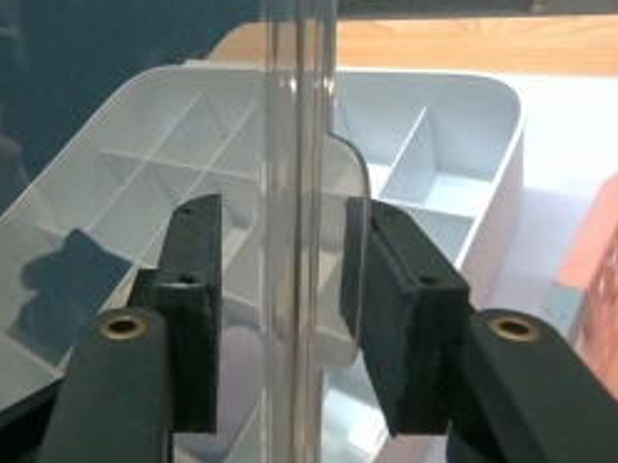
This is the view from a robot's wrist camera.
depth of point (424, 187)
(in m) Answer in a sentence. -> It's roughly 0.340 m from the lens.
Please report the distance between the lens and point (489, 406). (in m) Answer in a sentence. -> The depth is 0.065 m.
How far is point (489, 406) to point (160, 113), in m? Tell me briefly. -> Just about 0.116 m.
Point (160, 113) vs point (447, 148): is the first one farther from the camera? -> no
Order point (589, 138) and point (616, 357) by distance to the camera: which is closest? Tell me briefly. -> Point (616, 357), it seems.
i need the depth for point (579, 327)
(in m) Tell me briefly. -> 0.201 m or so.
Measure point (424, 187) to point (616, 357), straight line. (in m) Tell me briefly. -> Around 0.131 m, point to point.
